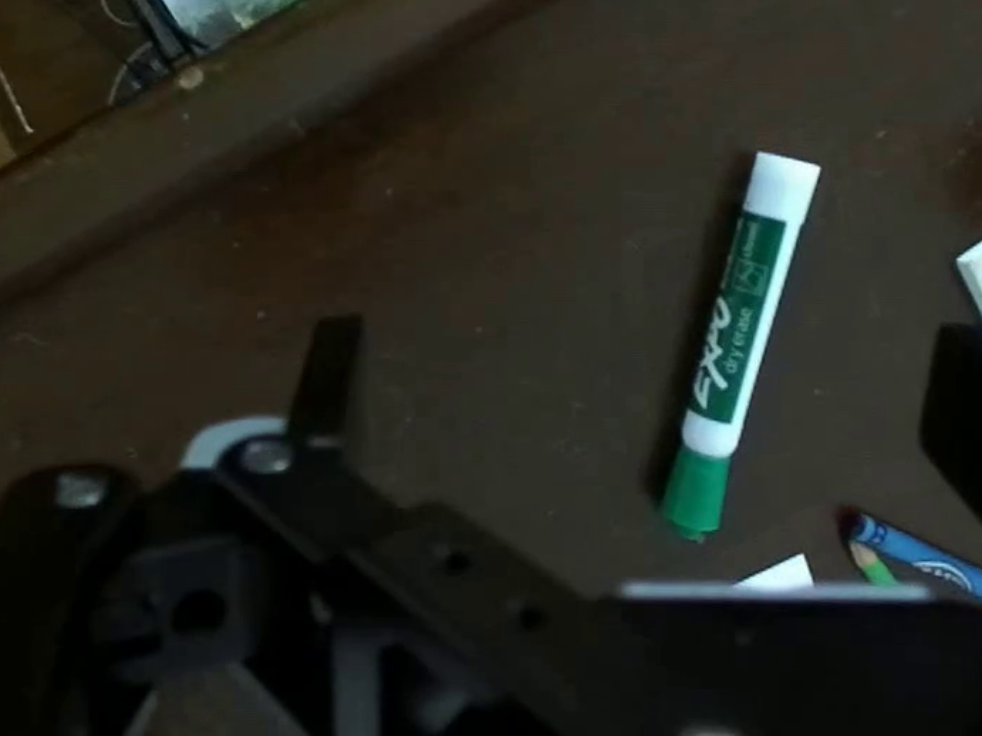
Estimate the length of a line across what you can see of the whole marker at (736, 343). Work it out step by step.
Actual span ≈ 11.9 cm
Edges: (682, 535), (789, 158)
Span in the image = √((789 - 682)² + (535 - 158)²) = 392 px
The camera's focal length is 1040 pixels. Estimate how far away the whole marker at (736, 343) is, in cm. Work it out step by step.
Distance from the camera = focal length × actual span / span in the image = 1040 × 11.9 / 392 = 31.6 cm
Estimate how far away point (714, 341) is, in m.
0.315
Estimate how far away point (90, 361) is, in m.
0.301
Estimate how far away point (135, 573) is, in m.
0.105
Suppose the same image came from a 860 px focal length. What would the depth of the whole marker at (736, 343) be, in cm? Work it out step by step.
Distance from the camera = focal length × actual span / span in the image = 860 × 11.9 / 392 = 26.1 cm
